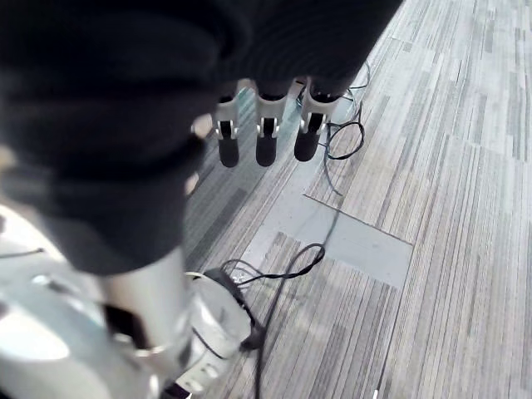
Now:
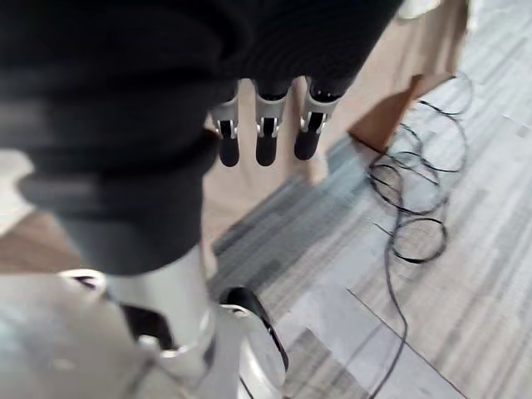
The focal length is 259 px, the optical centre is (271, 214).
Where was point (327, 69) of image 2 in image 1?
on the gripper
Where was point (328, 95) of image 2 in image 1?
on the gripper
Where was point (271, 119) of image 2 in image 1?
on the gripper
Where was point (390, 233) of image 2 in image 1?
on the gripper
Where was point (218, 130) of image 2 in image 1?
on the gripper
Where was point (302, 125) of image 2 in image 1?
on the gripper
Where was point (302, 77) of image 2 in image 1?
on the gripper
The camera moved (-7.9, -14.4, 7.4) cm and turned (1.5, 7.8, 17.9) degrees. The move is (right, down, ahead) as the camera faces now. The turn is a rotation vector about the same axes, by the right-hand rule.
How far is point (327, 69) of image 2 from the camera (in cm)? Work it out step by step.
Same point in image 1: it moves with the camera, so can't triangulate
Depth ~ 5.8 cm
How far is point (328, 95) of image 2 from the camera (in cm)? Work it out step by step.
Same point in image 1: it moves with the camera, so can't triangulate
Depth ~ 6.1 cm
